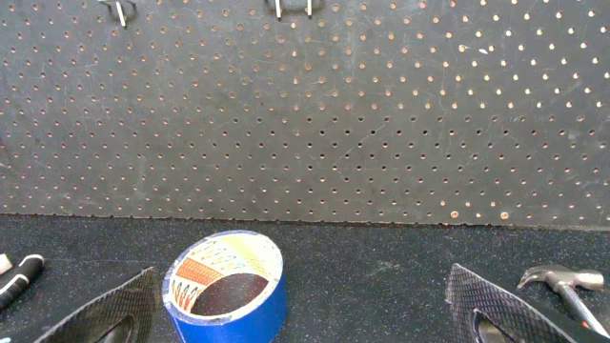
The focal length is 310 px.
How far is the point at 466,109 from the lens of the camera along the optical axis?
0.978 feet

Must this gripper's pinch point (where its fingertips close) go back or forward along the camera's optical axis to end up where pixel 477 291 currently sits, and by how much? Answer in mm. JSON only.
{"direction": "back", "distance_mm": 17}

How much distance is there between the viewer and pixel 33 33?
31.9 centimetres

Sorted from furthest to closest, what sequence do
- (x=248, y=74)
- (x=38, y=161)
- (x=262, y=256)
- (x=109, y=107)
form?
(x=38, y=161)
(x=109, y=107)
(x=248, y=74)
(x=262, y=256)

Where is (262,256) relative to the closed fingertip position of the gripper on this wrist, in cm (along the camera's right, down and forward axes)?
(-3.7, 4.4, 18.2)

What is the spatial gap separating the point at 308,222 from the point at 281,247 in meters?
0.048

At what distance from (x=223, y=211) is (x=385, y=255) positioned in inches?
7.42

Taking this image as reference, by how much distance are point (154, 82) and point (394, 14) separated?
244 millimetres

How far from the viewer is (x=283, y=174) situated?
342mm

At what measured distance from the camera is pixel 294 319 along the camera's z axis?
255 mm

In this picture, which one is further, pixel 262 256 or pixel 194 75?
pixel 194 75

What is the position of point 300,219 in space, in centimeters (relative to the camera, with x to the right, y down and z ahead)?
(-0.3, 5.2, 35.8)

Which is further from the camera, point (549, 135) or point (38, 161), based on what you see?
point (38, 161)

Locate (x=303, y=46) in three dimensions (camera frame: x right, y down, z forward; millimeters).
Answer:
(0, -122, 295)

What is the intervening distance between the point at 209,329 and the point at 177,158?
0.678 ft

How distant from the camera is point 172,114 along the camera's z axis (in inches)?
13.11

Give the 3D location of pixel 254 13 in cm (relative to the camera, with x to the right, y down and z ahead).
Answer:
(-4.5, -15.0, 29.1)

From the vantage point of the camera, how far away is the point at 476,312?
0.269ft

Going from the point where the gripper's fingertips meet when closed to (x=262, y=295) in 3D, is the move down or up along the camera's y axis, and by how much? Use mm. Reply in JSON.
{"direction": "down", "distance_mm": 55}

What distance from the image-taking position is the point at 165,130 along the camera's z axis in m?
0.340

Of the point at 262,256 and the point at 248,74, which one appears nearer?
the point at 262,256

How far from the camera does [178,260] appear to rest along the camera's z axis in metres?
0.251

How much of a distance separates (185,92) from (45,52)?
0.506 feet

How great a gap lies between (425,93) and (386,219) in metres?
0.139

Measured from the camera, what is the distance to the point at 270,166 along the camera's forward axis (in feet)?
1.118

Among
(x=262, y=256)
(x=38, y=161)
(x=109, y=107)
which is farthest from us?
(x=38, y=161)

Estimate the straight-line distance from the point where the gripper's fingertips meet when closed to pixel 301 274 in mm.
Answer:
205
